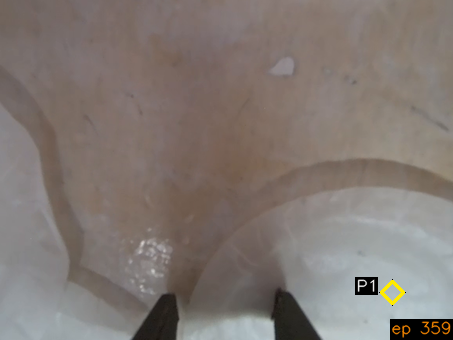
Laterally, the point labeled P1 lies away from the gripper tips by 2.3 in right.
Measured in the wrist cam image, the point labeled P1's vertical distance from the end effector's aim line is 0.3 in up.
